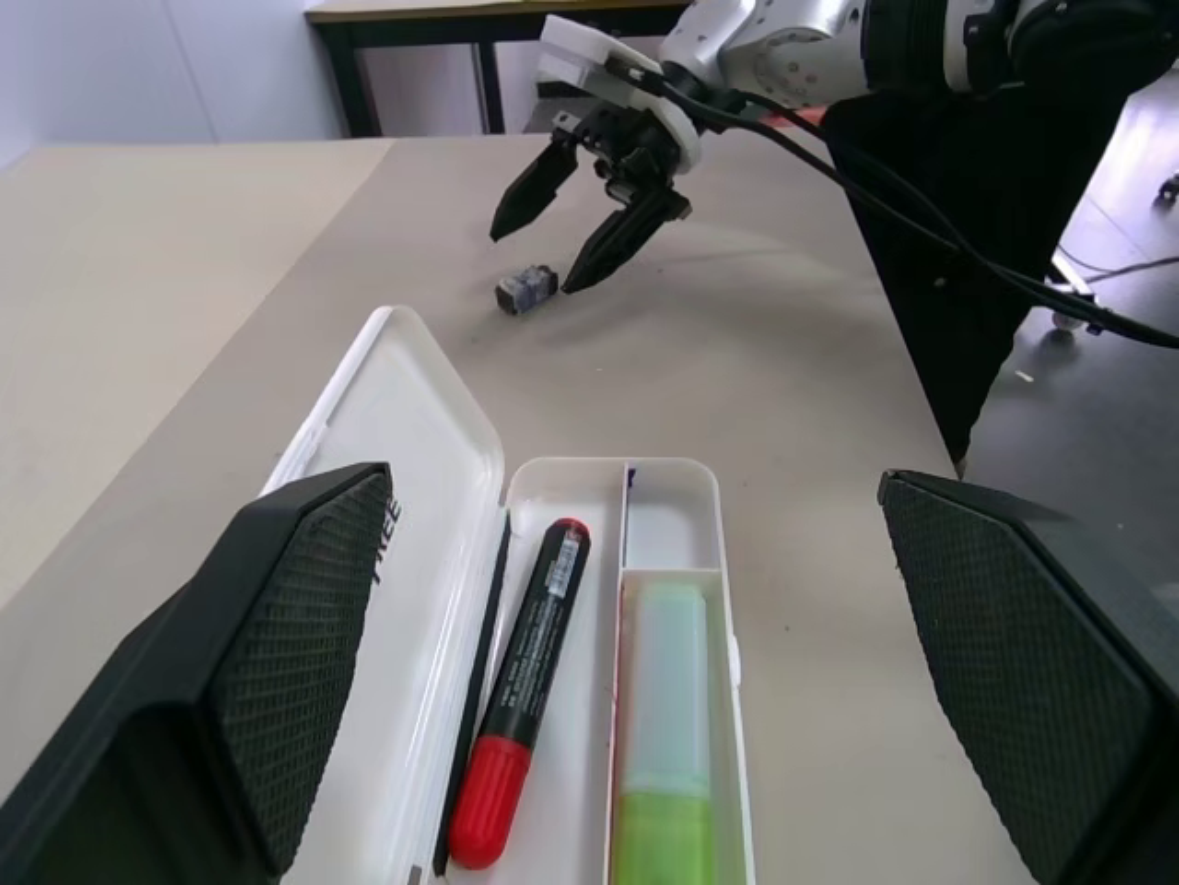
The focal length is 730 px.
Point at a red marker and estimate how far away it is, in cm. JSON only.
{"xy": [501, 756], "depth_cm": 23.0}
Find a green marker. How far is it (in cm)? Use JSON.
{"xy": [665, 793], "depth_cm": 20.6}
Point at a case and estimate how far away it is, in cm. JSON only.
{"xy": [395, 404], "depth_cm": 24.5}
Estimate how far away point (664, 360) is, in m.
0.397
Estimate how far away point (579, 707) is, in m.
0.253
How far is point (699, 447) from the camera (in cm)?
34.1
